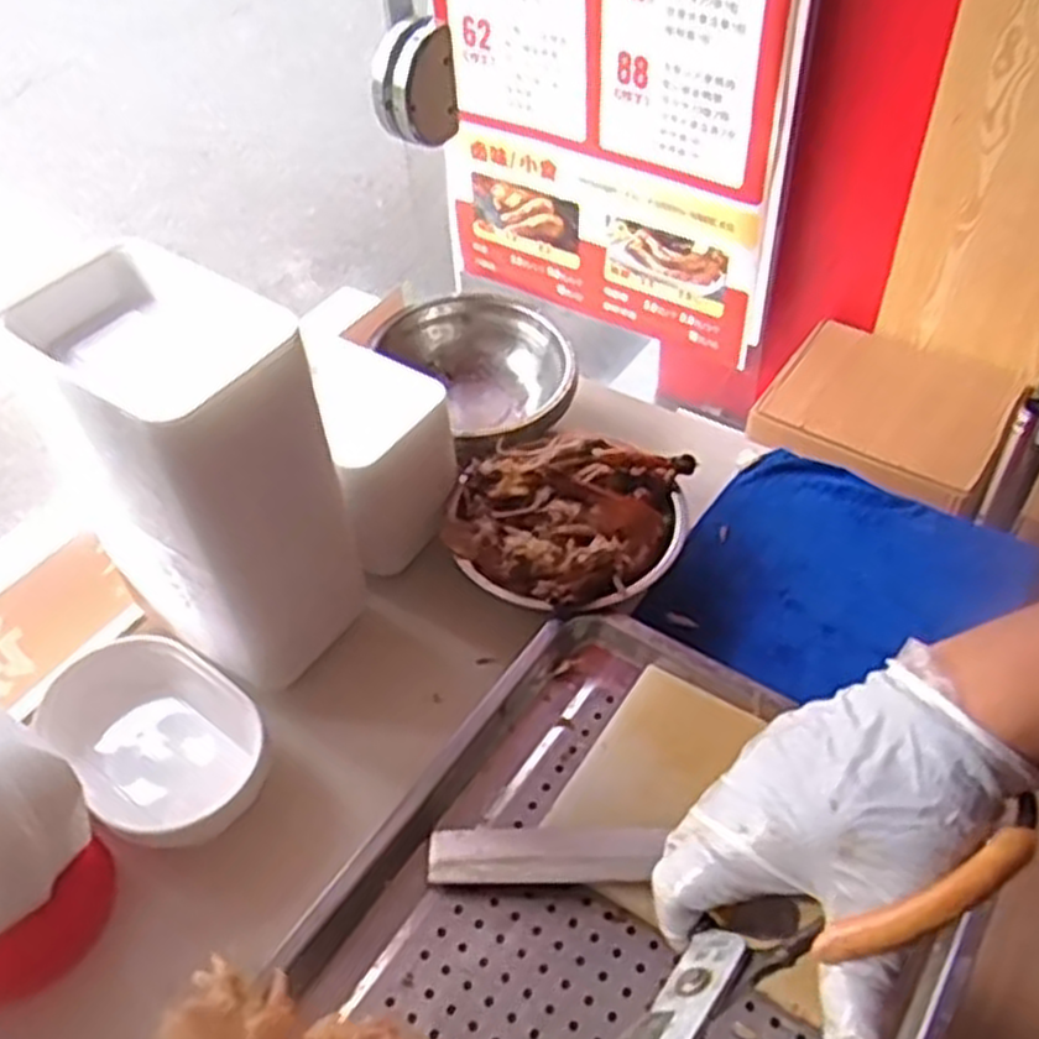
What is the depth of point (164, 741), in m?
0.67
